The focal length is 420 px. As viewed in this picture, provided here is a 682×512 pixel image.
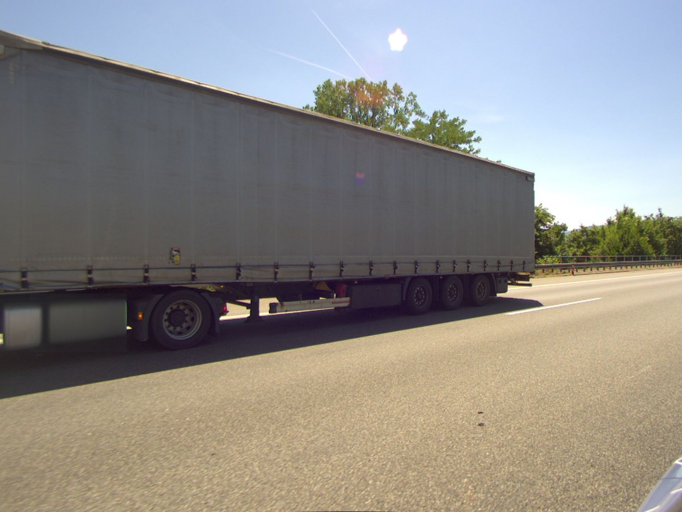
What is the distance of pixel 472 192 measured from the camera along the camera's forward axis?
1135 centimetres

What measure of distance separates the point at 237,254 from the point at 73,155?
2.61m

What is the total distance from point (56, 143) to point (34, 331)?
2.36 meters

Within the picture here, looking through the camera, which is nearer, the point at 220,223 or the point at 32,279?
the point at 32,279

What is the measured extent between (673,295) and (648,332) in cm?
838

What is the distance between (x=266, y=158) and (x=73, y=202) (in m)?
3.02

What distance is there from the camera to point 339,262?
846 cm

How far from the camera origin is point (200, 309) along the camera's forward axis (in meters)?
6.95

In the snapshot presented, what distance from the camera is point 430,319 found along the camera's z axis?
906 centimetres

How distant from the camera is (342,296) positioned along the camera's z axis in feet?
28.2

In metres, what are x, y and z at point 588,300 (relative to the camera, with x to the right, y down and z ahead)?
(7.29, 1.26, 12.37)

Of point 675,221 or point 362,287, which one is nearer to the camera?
point 362,287

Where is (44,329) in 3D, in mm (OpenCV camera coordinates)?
(-3853, 910, 5579)

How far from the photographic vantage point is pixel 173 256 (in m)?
6.43

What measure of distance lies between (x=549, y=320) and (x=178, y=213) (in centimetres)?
767

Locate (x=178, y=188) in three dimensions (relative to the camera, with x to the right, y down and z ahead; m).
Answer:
(-2.47, -0.99, 6.50)

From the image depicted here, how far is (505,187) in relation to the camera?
12.4 metres

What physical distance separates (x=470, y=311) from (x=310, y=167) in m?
5.21

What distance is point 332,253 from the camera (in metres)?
8.37

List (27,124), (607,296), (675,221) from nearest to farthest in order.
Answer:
(27,124), (607,296), (675,221)

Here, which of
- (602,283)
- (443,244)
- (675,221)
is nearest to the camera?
(443,244)

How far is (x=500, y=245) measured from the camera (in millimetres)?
12232
